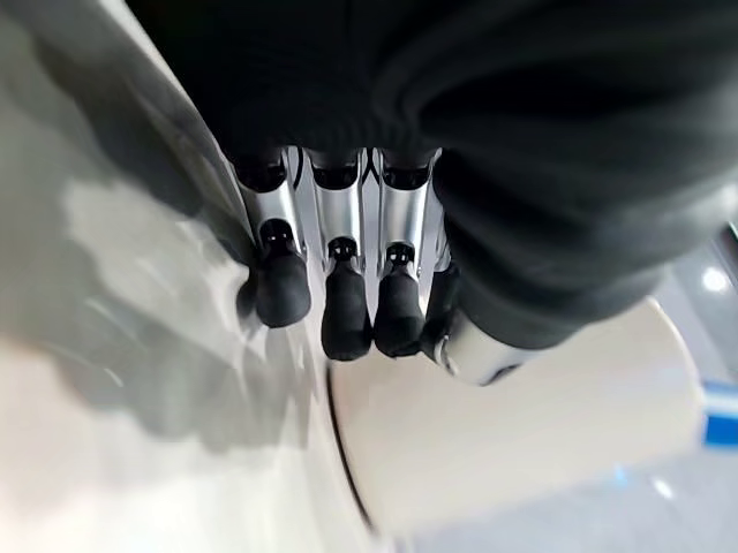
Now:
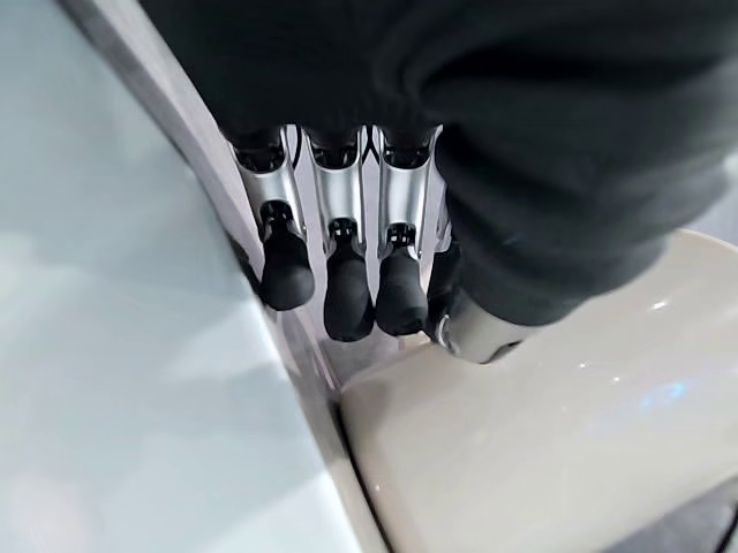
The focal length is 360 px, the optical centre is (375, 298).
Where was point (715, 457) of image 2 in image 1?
out of view
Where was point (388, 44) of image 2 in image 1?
on the gripper
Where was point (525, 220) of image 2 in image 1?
on the gripper
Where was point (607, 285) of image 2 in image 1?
on the gripper
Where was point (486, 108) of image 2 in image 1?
on the gripper
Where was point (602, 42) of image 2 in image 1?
on the gripper
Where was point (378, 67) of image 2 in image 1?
on the gripper
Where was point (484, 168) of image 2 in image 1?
on the gripper
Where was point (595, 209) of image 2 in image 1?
on the gripper
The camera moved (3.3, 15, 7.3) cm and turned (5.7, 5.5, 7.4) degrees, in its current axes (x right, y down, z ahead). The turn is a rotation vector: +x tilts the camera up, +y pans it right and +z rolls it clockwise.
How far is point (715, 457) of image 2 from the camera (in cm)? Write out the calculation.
Match in image 1: out of view, so can't triangulate
Depth by eye ≈ 13.4 cm
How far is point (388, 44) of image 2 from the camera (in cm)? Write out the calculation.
Match in image 1: it moves with the camera, so can't triangulate
Depth by eye ≈ 5.6 cm
